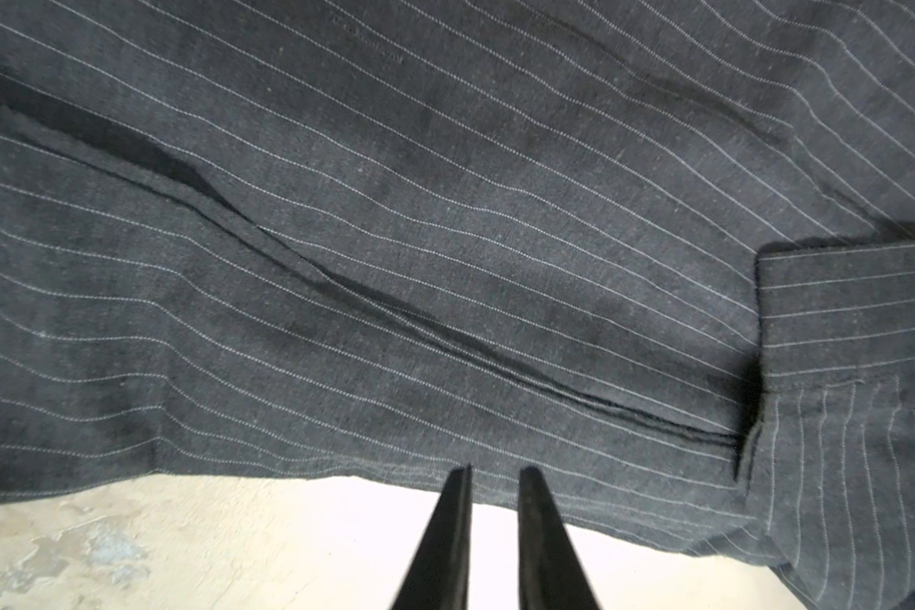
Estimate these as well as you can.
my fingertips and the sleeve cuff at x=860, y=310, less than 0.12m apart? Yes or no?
no
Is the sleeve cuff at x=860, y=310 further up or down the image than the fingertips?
up
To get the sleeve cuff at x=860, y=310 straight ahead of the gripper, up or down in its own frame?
down
